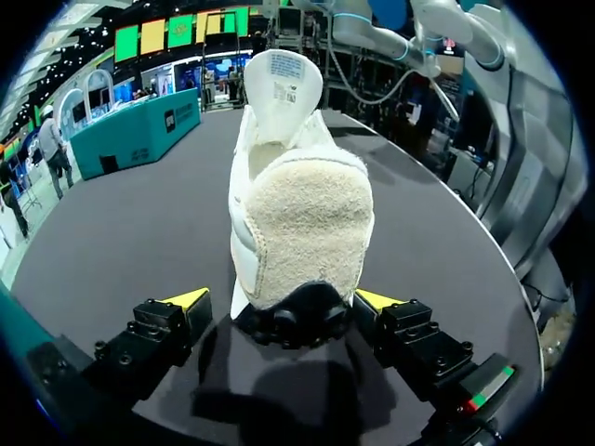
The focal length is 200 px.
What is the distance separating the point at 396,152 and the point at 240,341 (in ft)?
1.696

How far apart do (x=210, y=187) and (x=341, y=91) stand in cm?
251.3

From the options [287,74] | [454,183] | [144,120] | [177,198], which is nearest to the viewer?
[287,74]

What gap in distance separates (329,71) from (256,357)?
2.562 metres

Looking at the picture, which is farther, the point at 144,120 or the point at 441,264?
the point at 144,120

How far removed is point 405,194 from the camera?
0.906 feet

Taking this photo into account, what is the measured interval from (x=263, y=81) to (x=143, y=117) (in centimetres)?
32.4

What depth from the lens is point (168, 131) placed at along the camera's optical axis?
1.239 feet

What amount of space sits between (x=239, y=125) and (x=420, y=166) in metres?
0.518

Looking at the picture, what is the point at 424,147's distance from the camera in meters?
2.337

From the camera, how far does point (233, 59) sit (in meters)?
2.957

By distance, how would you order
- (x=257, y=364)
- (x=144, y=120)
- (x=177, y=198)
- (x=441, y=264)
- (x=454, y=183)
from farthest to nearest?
(x=454, y=183) → (x=144, y=120) → (x=177, y=198) → (x=441, y=264) → (x=257, y=364)

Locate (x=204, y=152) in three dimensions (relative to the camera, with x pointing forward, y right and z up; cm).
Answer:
(36.5, -18.0, 14.6)

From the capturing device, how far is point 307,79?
0.127 meters

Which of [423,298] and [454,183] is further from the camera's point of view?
[454,183]

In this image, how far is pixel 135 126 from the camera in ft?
0.909

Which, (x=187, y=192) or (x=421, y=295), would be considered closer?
(x=421, y=295)

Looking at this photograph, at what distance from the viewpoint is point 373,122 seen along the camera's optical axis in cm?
255.0

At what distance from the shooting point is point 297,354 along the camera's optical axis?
11.4cm

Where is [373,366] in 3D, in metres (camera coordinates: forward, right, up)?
(0.103, 0.058, -0.103)

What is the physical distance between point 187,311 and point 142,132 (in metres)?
0.412

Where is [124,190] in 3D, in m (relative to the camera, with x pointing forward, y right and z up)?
(0.261, -0.308, 0.060)

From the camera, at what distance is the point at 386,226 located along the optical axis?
0.216 m
